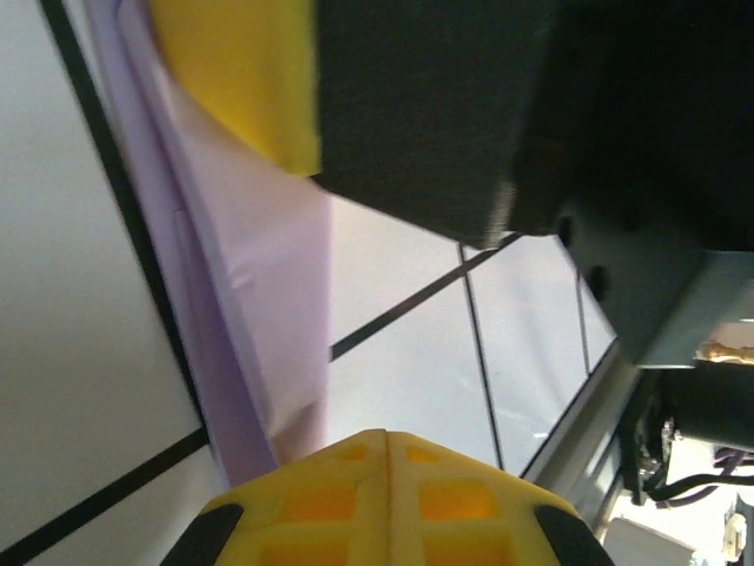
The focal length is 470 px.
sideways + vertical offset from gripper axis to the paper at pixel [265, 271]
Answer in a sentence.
Go 26 millimetres to the left and 29 millimetres up.
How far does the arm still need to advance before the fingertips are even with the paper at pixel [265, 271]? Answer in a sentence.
That'd be 26 millimetres.
